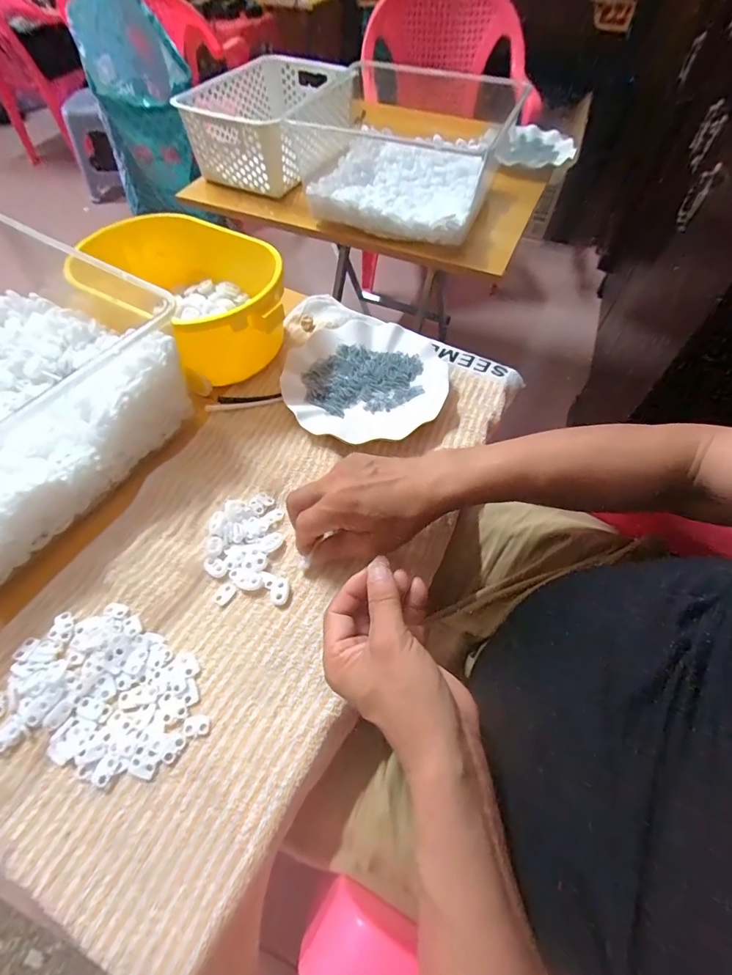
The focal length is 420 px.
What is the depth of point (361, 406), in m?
0.478
